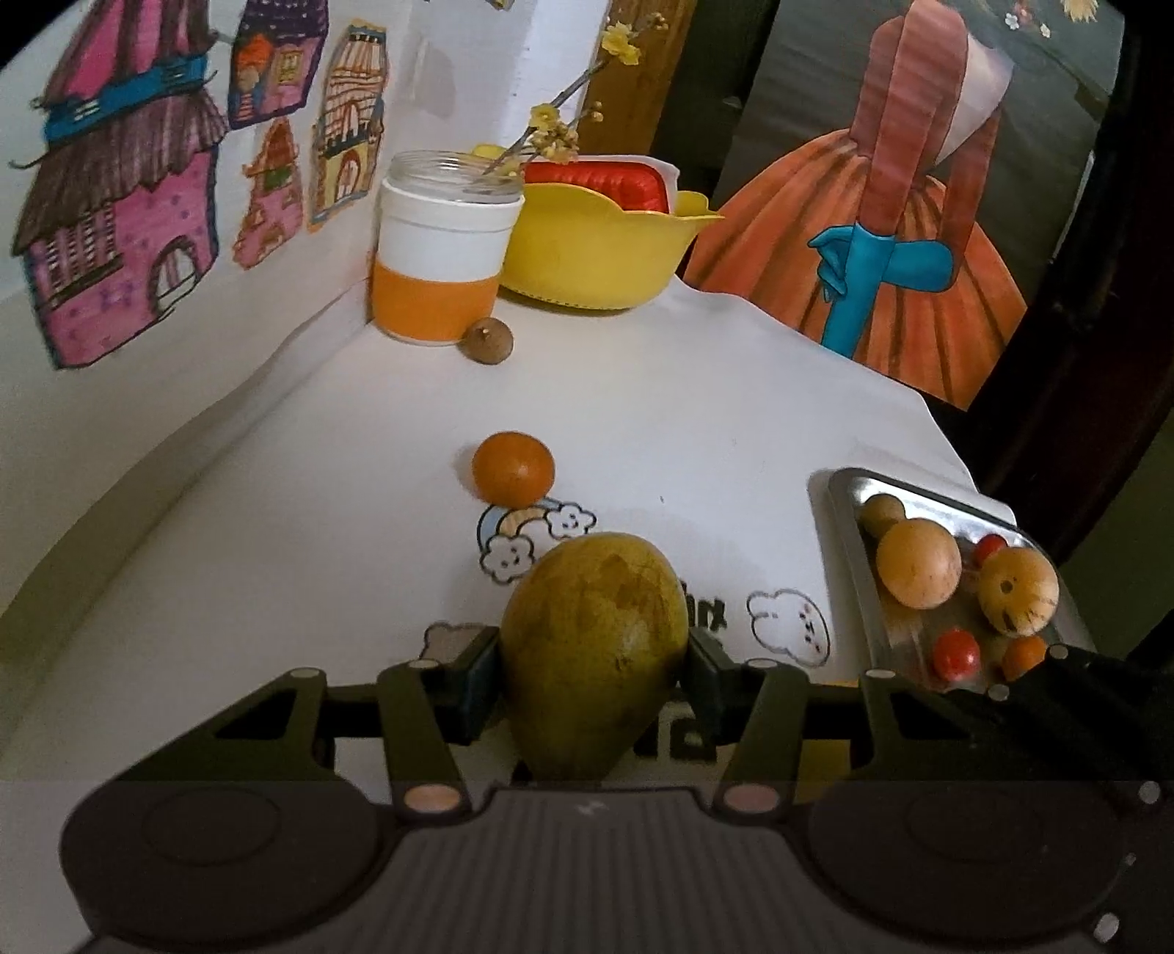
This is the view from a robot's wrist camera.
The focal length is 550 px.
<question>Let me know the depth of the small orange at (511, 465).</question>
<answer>8.2 inches</answer>
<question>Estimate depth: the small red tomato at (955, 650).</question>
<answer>7.9 inches</answer>
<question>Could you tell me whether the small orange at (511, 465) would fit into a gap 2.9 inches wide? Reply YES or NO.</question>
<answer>YES</answer>
